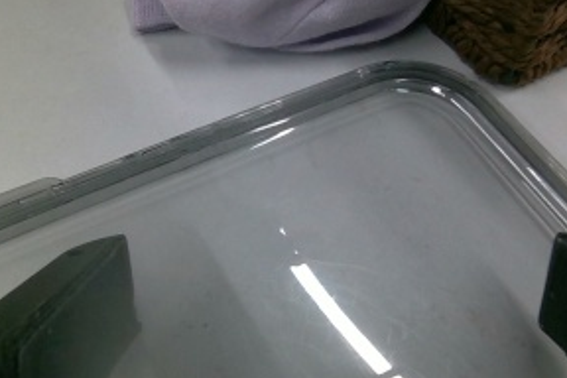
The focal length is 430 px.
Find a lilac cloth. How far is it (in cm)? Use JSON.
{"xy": [282, 18], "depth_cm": 12.6}
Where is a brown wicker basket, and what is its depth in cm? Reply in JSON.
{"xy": [520, 32], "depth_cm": 11.9}
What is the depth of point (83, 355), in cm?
6.7
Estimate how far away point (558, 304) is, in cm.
8.0
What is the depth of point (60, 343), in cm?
6.0
